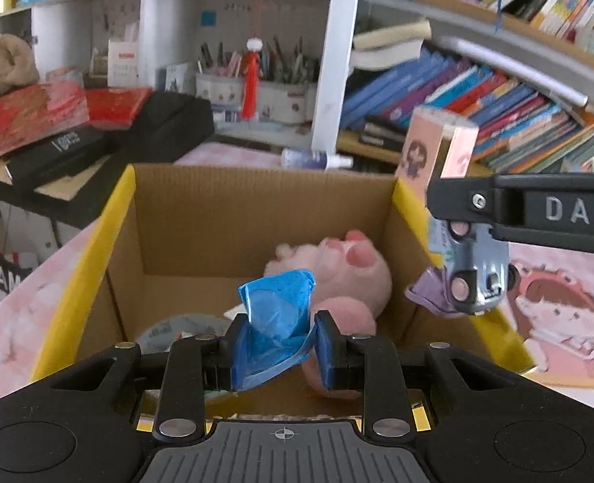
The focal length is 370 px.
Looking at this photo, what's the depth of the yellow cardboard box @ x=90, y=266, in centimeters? 17.8
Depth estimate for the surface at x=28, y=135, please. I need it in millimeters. 486
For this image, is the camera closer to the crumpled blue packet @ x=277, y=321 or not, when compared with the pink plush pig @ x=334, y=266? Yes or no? yes
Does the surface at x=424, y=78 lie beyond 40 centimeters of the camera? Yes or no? yes
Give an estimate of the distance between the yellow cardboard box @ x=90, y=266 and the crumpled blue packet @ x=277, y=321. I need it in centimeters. 11.8
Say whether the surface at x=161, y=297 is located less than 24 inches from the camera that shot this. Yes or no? yes
